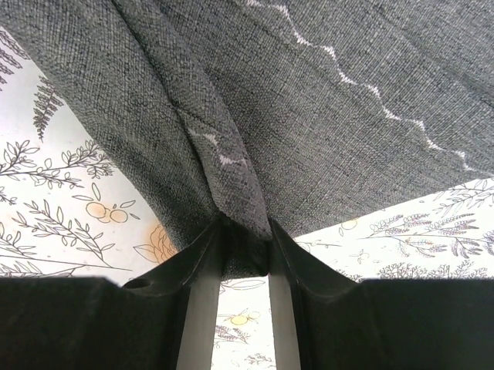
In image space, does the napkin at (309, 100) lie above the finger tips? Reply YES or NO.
YES
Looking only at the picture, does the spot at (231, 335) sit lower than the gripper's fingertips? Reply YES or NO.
YES
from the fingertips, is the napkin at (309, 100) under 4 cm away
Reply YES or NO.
NO
